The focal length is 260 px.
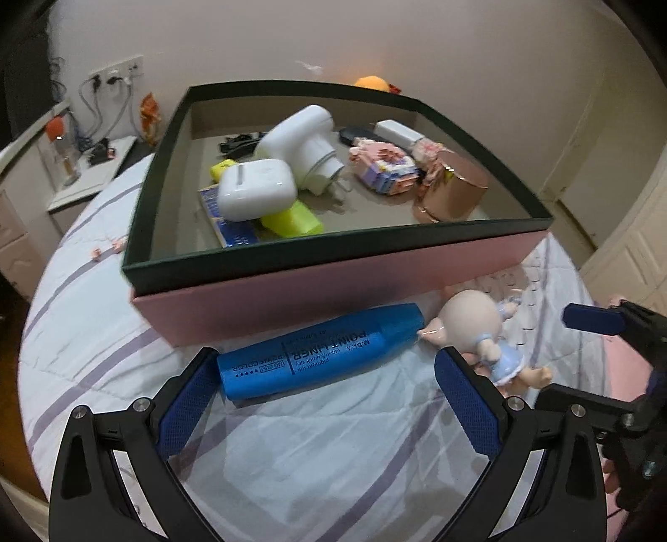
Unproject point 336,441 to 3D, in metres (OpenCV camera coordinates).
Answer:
(0.002, 0.075, 0.095)

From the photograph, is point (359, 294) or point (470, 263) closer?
point (359, 294)

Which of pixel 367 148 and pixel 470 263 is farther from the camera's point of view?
pixel 367 148

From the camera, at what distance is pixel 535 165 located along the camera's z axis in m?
1.78

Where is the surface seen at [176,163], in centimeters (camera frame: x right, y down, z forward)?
(-10.7, -7.5, 14.4)

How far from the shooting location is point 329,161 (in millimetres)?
162

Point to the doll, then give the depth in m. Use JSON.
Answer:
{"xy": [480, 334], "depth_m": 0.112}

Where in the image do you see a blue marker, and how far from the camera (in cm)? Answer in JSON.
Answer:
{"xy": [321, 351], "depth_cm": 10.7}

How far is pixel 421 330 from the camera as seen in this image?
127 mm

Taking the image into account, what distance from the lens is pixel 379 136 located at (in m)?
0.26

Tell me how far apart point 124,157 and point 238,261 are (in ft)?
3.30

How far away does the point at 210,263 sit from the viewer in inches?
2.93

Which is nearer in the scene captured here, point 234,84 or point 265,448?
point 265,448

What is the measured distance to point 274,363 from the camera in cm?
10.0

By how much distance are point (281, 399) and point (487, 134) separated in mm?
1935

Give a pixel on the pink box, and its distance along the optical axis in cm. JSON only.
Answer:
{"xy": [333, 292], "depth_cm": 11.0}

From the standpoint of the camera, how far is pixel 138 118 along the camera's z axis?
0.67 m

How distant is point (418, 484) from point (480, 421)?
5.5 cm

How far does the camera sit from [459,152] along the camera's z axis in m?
0.24

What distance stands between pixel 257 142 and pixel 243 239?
0.394 feet
